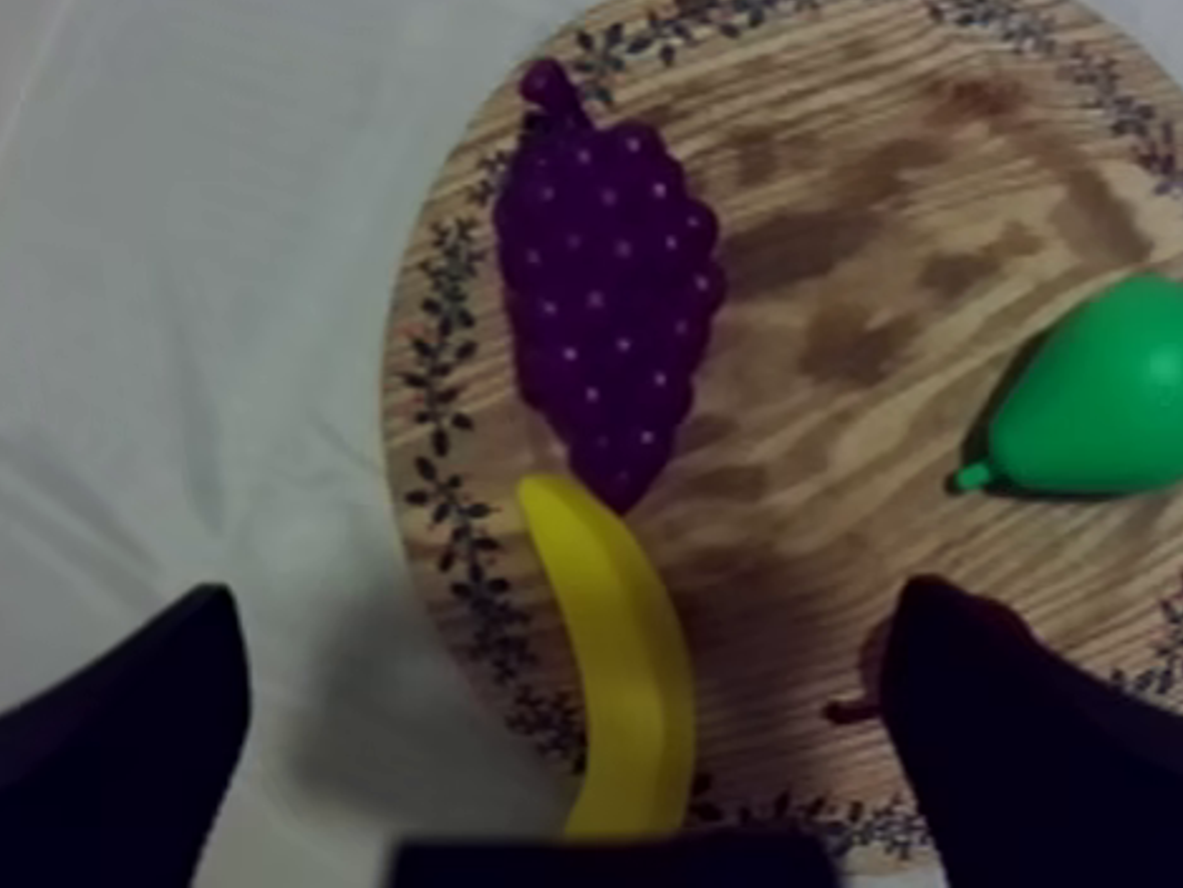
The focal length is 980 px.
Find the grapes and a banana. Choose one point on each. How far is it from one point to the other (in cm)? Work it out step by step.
Grapes: pixel (611, 281), depth ≈ 28.0 cm
Banana: pixel (611, 662), depth ≈ 28.4 cm
Gap in the image plane ≈ 11.2 cm
Depth gap = 28.4 − 28.0 = 0.4 cm
Straight-line distance = √(gap in the image plane² + depth gap²) = √(11.2² + 0.4²) = 11.2 cm
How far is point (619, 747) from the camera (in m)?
0.28
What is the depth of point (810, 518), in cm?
31.5
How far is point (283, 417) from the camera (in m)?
0.36
